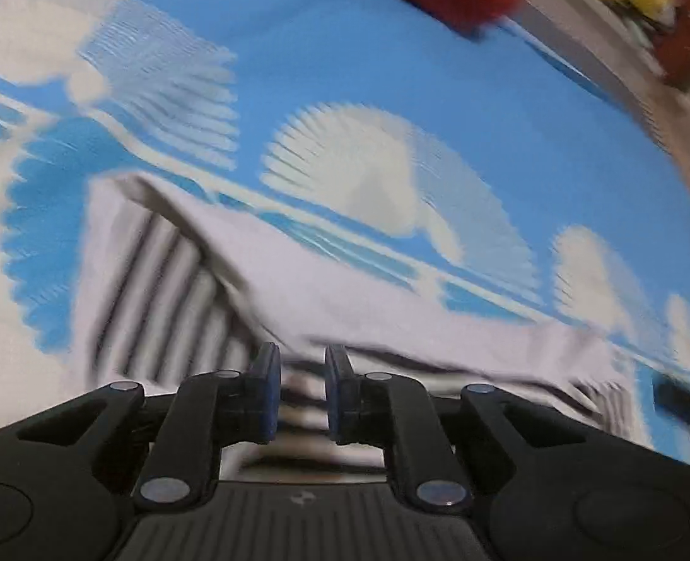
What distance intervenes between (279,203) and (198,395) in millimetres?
222

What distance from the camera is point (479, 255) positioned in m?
0.388

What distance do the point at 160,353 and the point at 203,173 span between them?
0.124m

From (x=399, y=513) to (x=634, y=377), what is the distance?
0.518 m

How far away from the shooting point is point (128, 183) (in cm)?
23.7

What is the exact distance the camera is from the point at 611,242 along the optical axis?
0.556 m

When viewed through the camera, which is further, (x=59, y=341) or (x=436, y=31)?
(x=436, y=31)

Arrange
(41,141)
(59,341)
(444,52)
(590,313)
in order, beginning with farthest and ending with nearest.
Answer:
1. (444,52)
2. (590,313)
3. (41,141)
4. (59,341)

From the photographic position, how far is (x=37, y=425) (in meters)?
0.072

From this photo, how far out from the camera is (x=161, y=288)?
0.217m

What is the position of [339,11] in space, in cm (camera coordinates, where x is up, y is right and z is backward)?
(29.9, -0.2, -46.2)

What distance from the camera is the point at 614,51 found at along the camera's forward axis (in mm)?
1065

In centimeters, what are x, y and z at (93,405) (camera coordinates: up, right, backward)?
(-2.7, -5.1, -8.3)

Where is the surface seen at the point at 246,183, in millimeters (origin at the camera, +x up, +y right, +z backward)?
(63, -64, -293)

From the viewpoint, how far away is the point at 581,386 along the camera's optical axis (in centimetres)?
36.2

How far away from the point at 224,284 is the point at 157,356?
5.5cm

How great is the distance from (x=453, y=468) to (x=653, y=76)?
60.32 inches

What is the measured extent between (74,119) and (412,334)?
25.7 cm

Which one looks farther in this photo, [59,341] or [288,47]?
[288,47]

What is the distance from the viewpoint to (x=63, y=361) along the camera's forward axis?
7.45 inches

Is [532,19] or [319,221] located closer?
[319,221]

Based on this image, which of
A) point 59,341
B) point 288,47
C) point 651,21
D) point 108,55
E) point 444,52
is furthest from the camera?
point 651,21

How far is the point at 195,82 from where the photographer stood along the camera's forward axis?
306 mm
